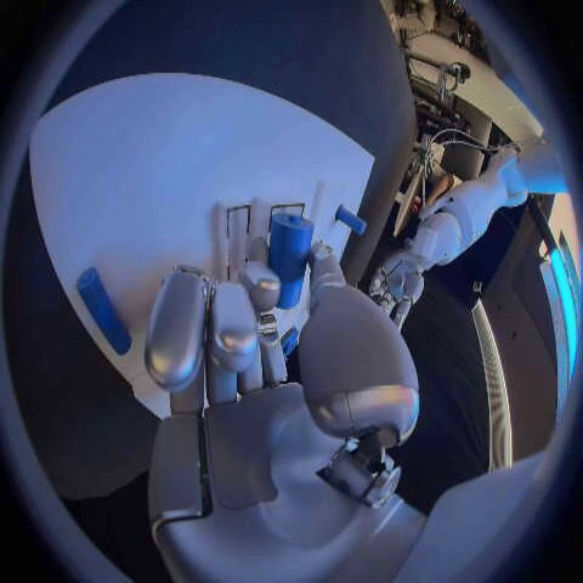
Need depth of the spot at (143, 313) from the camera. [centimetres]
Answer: 9.3 cm
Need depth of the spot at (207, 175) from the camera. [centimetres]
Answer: 8.7 cm
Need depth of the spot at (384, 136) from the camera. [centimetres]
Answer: 22.2 cm
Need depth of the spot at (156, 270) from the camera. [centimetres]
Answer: 8.9 cm
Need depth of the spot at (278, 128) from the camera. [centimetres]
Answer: 10.3 cm
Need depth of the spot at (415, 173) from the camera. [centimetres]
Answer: 106.5 cm
